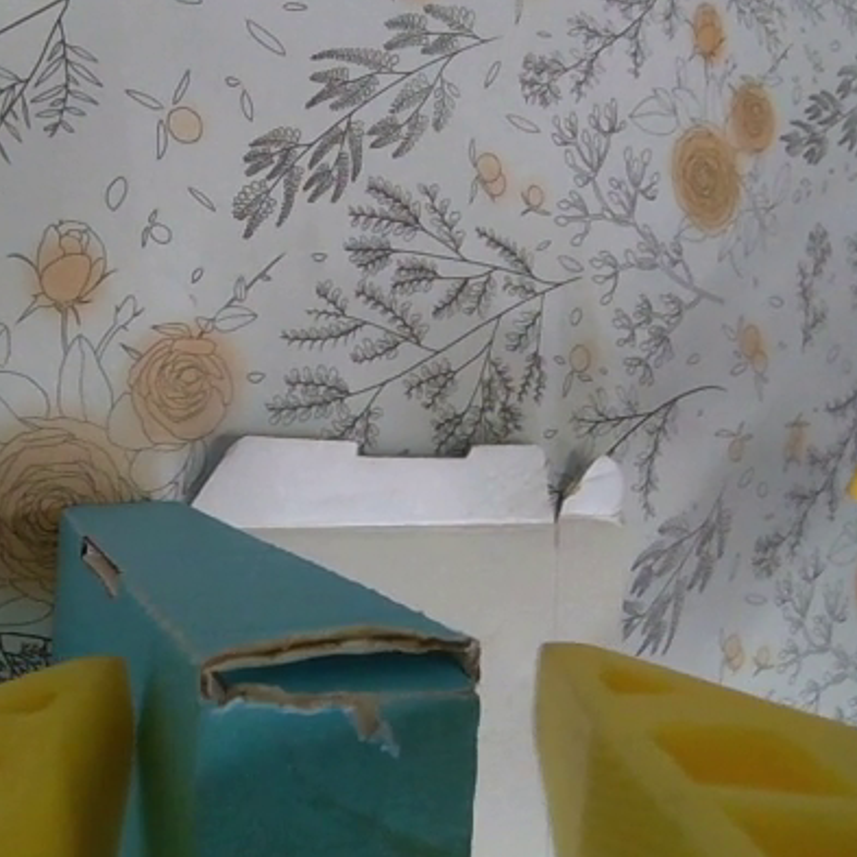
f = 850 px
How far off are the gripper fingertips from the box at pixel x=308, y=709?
1.7 centimeters

